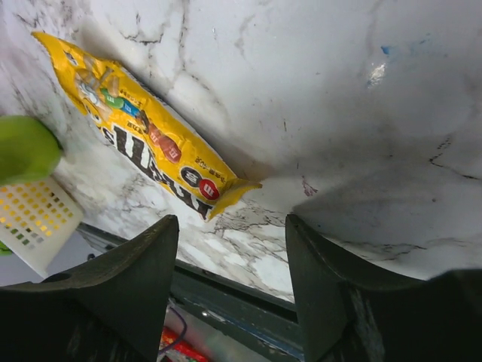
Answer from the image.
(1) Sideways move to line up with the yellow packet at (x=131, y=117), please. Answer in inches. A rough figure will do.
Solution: left: 2 in
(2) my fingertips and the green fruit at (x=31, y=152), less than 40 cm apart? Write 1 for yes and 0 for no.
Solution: 1
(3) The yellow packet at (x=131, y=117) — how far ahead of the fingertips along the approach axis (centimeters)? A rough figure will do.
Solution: 4 cm
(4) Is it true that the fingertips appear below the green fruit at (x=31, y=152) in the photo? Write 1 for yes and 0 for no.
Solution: 1
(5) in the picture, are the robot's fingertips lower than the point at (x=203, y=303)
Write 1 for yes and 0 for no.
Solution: 0
